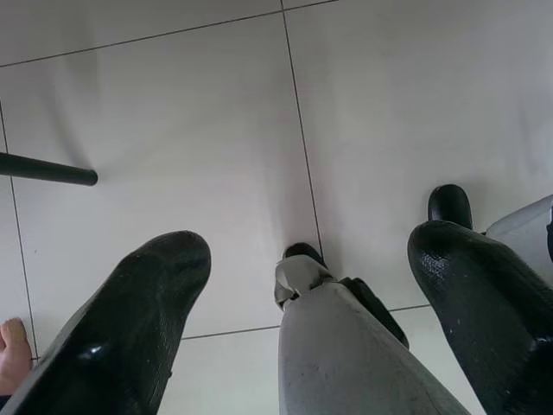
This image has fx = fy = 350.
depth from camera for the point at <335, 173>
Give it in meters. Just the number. 0.595
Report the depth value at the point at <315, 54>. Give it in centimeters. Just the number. 58.0
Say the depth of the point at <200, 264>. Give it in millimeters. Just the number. 96
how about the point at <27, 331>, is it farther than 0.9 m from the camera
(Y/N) N
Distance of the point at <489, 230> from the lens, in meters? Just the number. 0.571
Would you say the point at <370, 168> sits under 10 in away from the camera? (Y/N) N
